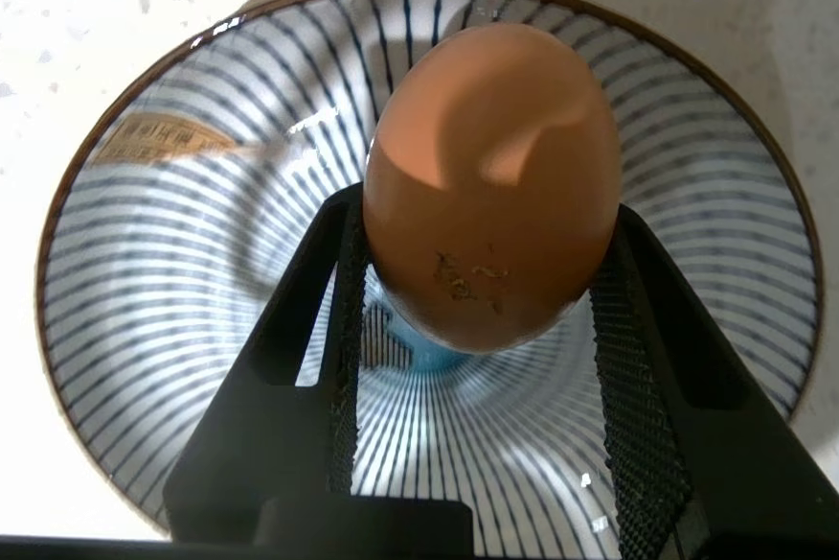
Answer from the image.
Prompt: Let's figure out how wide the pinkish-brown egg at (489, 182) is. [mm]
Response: 43

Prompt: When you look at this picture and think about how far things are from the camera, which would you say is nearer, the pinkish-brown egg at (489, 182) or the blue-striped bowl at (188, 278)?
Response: pinkish-brown egg

